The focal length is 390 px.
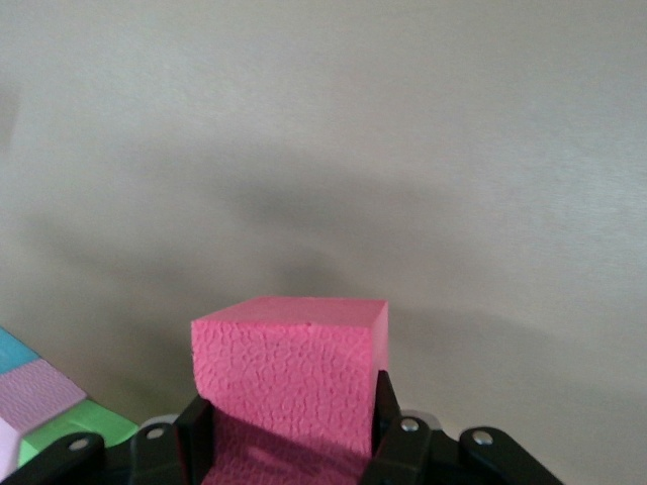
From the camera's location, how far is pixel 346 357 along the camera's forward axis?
11.5 cm

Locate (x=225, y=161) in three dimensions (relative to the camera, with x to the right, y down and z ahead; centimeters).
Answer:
(-7.1, -5.9, 28.0)

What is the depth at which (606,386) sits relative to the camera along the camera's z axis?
227 millimetres

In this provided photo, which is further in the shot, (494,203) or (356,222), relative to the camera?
(356,222)

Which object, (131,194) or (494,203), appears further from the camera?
(131,194)

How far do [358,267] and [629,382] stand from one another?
170mm

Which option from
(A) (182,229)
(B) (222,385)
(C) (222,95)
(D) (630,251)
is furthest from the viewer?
(A) (182,229)

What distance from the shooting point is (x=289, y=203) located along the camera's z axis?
26.9cm

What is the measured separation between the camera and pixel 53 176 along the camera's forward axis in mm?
331

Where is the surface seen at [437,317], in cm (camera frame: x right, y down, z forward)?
(7.1, 4.7, 25.0)

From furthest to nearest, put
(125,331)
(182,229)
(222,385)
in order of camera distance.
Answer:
(125,331)
(182,229)
(222,385)

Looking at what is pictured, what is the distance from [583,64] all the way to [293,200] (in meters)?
0.184

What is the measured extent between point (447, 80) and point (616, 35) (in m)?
0.085

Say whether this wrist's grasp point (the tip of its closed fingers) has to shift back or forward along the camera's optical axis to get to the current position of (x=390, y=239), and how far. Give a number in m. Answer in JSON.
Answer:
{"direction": "forward", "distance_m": 0.088}

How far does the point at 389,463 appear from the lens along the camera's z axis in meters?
0.091

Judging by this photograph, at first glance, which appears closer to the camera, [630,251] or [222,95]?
[630,251]

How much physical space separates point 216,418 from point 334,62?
0.214 meters

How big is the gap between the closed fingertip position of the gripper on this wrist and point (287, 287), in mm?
119

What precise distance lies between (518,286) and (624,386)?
3.20 inches

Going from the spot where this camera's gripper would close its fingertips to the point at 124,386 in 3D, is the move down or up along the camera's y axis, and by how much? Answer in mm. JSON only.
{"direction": "down", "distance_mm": 64}

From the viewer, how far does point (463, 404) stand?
0.253 meters

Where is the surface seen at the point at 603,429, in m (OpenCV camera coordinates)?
(0.165, 0.111, 0.230)

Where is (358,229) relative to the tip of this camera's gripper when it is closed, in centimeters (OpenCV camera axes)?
(3.2, -6.9, 9.4)

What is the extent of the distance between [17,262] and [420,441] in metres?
0.401

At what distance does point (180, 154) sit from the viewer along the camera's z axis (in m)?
0.290

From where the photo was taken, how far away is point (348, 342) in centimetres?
11.5

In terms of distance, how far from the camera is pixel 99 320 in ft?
1.101
